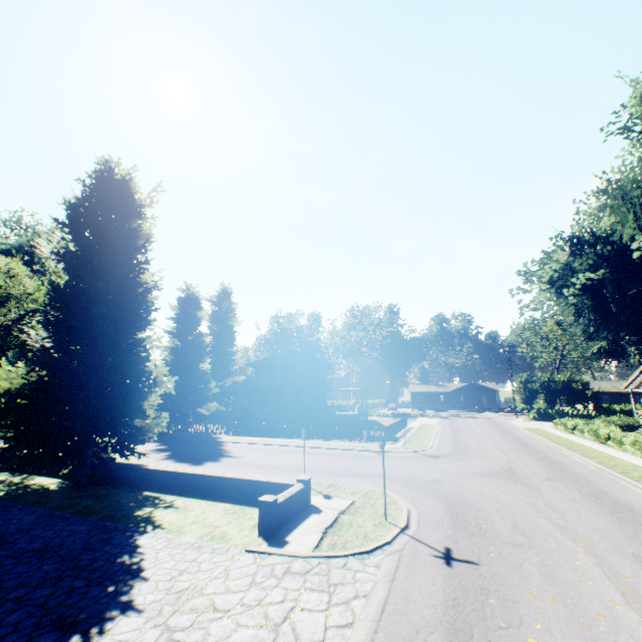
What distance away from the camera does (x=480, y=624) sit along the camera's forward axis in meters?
5.55

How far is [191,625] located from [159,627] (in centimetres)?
53

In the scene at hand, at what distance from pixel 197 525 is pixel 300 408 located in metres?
35.0

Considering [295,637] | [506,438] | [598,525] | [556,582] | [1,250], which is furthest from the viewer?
[1,250]

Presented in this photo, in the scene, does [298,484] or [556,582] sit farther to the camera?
[298,484]

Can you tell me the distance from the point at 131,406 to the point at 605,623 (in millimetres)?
15432

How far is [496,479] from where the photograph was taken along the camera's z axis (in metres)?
14.9

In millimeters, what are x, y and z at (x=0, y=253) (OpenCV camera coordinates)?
(-43713, -9235, 43781)

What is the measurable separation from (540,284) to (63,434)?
26477mm

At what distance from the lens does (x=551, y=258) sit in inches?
829

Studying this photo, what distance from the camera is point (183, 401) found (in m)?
31.9

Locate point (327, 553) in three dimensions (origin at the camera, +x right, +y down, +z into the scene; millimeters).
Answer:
(160, 5686, 7859)

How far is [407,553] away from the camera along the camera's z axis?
8.02 m

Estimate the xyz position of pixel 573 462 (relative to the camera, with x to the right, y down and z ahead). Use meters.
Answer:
(14.63, 8.23, 18.61)

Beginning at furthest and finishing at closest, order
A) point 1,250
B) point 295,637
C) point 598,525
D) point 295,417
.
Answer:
1. point 1,250
2. point 295,417
3. point 598,525
4. point 295,637

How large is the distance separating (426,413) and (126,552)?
2482 inches

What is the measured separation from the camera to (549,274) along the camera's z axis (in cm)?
2047

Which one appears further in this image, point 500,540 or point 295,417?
point 295,417

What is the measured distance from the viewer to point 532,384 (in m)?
47.6

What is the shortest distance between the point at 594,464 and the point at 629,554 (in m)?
12.7

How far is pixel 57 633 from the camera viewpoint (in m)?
5.38

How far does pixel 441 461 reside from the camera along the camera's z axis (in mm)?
18750

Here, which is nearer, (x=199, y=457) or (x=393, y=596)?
(x=393, y=596)
